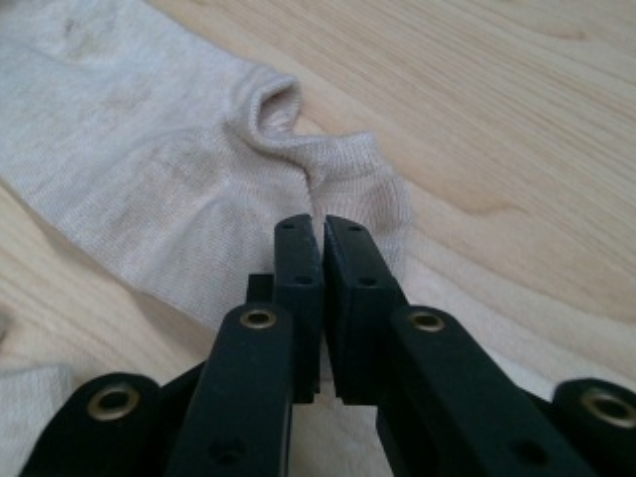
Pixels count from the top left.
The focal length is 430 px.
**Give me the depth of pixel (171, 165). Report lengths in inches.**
4.1

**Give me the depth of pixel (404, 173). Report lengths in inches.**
5.4

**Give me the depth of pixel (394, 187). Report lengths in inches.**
4.6

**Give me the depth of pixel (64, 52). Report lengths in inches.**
5.5

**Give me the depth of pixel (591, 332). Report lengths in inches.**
4.7

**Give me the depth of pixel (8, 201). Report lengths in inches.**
4.5

